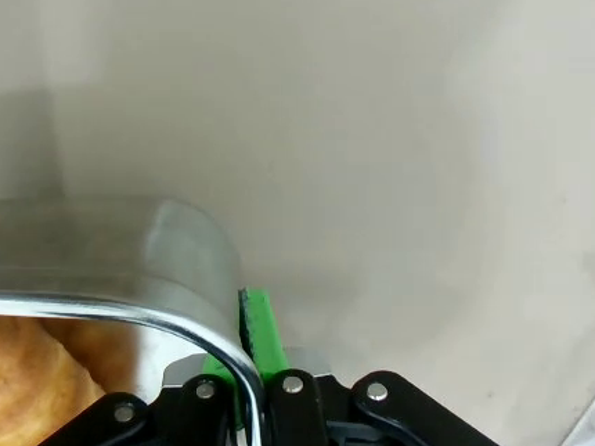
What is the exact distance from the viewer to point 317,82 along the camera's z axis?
150 mm

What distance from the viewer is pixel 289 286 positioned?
7.46 inches

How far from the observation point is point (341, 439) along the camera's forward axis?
0.104 metres

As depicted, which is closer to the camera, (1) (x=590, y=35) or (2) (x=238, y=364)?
(2) (x=238, y=364)

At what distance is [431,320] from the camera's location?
20.6cm

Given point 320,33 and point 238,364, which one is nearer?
point 238,364

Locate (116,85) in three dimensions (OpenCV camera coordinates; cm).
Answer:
(-5.6, -4.3, 14.5)

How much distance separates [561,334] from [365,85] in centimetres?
16.0

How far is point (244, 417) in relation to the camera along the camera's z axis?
0.112m

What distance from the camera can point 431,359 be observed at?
0.718 feet

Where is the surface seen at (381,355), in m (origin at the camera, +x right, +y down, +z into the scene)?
(0.037, 0.058, 0.214)

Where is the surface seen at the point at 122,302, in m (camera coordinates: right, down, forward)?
(-0.038, 0.017, 0.104)

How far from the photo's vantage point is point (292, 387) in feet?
0.348

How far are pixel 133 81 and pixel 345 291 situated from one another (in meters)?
0.109

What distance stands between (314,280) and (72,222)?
0.298 feet

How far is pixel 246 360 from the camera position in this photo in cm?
11.2

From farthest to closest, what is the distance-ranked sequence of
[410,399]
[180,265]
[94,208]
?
[94,208] > [180,265] > [410,399]

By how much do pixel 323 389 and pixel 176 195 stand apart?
0.087m

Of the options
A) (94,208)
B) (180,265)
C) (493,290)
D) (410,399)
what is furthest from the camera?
(493,290)

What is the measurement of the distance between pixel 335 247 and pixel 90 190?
0.089 m

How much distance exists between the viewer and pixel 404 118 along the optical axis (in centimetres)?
15.8

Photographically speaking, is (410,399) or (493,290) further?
(493,290)
